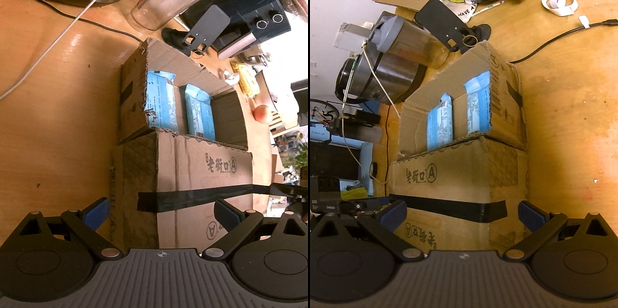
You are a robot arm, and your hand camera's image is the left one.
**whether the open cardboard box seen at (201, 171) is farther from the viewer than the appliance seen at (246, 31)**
Nope.

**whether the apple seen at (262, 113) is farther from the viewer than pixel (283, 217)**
Yep.

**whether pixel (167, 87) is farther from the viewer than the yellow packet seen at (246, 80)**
Nope.

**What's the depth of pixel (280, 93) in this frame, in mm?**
525 millimetres.

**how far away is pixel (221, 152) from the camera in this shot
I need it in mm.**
221 millimetres.

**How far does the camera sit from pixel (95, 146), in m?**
0.208 metres.

